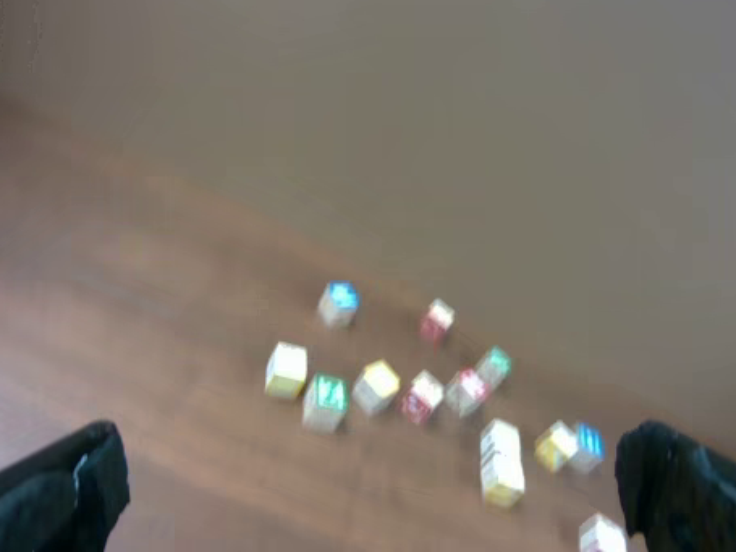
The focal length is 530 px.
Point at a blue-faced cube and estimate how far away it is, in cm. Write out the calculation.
Location: (340, 300)
Edge pixels: (338, 282), (338, 326)
Apparent size = 326 - 282 = 44 px
True size ≈ 5.0 cm
Distance from the camera = focal length * true size / apparent size = 530 * 5.0 / 44 = 60.2 cm
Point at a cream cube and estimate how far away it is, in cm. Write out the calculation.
Location: (376, 387)
Edge pixels: (358, 404), (393, 369)
Apparent size = sqrt((393 - 358)^2 + (404 - 369)^2) = 49 px
True size ≈ 4.8 cm
Distance from the camera = focal length * true size / apparent size = 530 * 4.8 / 49 = 51.9 cm
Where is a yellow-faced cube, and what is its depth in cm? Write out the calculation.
Location: (287, 366)
Edge pixels: (283, 396), (291, 343)
Apparent size = sqrt((291 - 283)^2 + (396 - 343)^2) = 54 px
True size ≈ 4.8 cm
Distance from the camera = focal length * true size / apparent size = 530 * 4.8 / 54 = 47.1 cm
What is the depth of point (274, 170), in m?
0.672
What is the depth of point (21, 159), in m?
0.577
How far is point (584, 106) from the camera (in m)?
0.593
